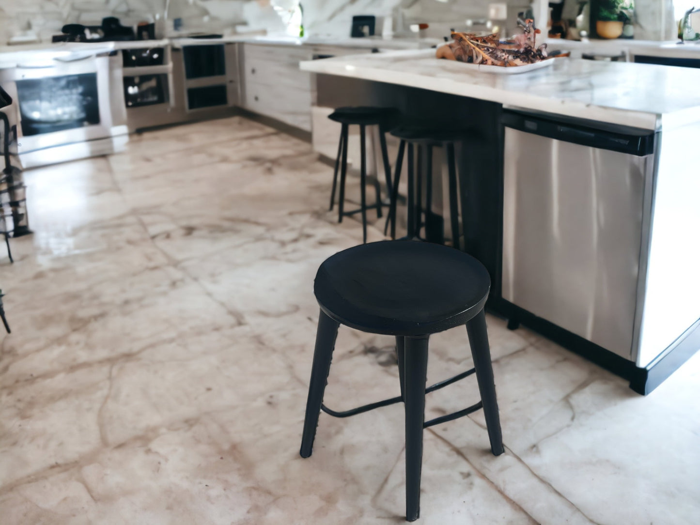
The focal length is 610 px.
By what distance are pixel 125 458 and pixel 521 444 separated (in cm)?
116

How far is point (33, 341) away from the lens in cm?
241

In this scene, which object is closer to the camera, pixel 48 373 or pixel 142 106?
pixel 48 373

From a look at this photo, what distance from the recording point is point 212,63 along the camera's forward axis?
607 centimetres

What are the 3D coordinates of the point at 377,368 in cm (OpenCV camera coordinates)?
(10, 38, 219)

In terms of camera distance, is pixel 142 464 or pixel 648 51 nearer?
pixel 142 464

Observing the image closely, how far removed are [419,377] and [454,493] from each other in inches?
17.8

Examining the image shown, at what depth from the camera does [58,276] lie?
2.97m

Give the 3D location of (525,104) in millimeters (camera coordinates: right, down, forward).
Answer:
(566, -509, 1970)

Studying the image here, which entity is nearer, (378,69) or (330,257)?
(330,257)

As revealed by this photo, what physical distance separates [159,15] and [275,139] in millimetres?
1923

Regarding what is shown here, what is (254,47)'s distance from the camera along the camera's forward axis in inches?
227

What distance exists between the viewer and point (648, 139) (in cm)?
169

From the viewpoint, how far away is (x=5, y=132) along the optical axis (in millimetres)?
2971

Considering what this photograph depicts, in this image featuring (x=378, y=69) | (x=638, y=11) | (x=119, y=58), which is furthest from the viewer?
(x=119, y=58)

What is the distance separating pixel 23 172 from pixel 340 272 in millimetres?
4066

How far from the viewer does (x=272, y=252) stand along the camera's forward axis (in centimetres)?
319

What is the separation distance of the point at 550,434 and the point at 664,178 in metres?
0.81

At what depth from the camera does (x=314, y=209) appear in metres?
3.77

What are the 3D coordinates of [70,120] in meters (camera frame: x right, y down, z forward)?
(-2.20, -1.12, 4.82)

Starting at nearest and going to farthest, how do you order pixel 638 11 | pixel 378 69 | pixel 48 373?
pixel 48 373
pixel 378 69
pixel 638 11

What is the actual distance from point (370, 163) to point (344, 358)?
155 cm

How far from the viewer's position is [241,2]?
6449 mm
